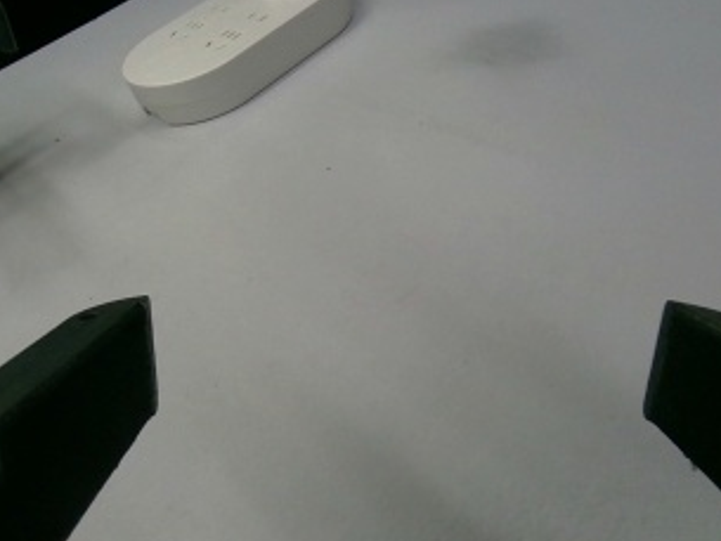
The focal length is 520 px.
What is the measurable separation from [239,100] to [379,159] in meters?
0.12

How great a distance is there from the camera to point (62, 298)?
9.98 inches

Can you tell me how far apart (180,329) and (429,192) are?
0.13 metres

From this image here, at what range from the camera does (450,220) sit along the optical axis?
0.755ft

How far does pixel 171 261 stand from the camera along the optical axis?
0.26m

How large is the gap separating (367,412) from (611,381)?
81 mm

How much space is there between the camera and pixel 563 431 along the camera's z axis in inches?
6.37

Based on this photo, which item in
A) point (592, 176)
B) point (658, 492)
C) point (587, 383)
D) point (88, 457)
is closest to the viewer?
point (88, 457)

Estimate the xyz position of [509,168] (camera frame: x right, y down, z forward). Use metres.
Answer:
(0.070, -0.048, 0.243)

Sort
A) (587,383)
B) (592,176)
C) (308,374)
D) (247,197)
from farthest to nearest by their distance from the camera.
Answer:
(247,197), (592,176), (308,374), (587,383)

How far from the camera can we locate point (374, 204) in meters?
0.25

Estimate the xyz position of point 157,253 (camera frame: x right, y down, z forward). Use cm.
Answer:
(-10.4, -0.9, 26.0)

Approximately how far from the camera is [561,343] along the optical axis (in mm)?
181

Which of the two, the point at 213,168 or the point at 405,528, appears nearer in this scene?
the point at 405,528

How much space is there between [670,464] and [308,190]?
0.19 m

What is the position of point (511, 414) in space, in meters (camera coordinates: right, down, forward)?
(0.049, 0.047, 0.169)

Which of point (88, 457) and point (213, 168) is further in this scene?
point (213, 168)

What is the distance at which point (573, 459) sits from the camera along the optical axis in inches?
6.15

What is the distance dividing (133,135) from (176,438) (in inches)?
9.12

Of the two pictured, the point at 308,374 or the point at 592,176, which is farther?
the point at 592,176

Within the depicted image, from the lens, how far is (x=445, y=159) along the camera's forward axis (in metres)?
0.26

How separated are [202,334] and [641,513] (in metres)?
0.17

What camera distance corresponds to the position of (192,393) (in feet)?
0.66
